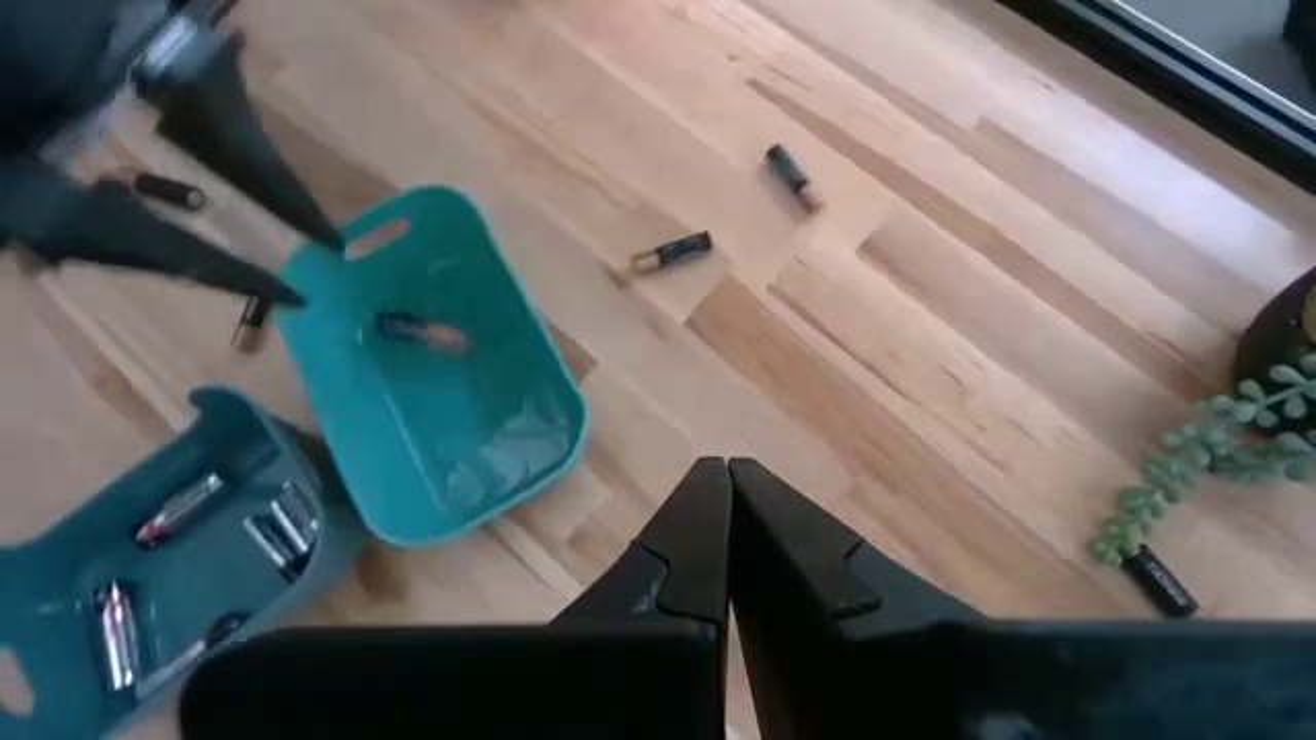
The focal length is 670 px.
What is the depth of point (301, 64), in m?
0.405
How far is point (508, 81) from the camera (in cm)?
39.6
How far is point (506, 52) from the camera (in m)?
0.400
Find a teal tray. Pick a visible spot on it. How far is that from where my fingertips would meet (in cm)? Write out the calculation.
Where the fingertips would meet: at (734, 487), depth: about 10.9 cm
Teal tray: at (455, 430), depth: about 34.4 cm
Ahead = object depth - fingertip depth = 34.4 - 10.9 = 23.5 cm
Right of the fingertips: about -12.1 cm
Down from the fingertips: about 1.1 cm
Straight-line distance = sqrt(ahead^2 + right^2 + down^2) = sqrt(23.5^2 + (-12.1)^2 + 1.1^2) = 26.5 cm
